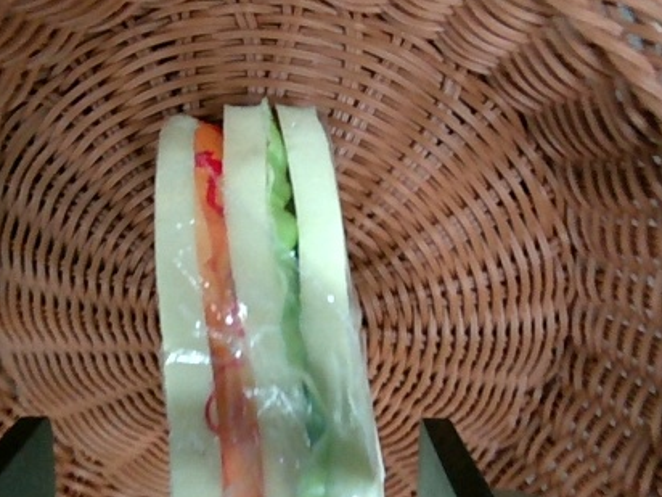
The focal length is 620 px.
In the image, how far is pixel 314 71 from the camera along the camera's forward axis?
186 millimetres

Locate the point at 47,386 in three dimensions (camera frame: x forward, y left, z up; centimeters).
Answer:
(24.0, 11.2, -5.5)

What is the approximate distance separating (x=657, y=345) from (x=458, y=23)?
0.115m

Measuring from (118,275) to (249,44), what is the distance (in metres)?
0.094

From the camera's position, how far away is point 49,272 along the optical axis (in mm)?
219

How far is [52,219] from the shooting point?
0.209m

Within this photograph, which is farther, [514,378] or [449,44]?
[514,378]

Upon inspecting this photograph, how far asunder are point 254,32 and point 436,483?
0.429 ft

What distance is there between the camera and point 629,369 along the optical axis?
0.210 m

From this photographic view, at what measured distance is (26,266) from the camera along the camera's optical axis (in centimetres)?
21.6

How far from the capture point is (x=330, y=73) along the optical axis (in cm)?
18.6

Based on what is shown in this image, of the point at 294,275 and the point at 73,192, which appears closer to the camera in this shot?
the point at 294,275

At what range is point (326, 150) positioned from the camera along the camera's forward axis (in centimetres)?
17.0

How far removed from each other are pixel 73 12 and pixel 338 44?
7.7cm

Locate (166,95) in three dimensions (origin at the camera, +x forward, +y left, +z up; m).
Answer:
(0.189, 0.051, 0.047)

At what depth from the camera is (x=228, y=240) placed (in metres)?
0.158

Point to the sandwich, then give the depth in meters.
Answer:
(257,378), 0.151 meters

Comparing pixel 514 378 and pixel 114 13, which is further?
pixel 514 378
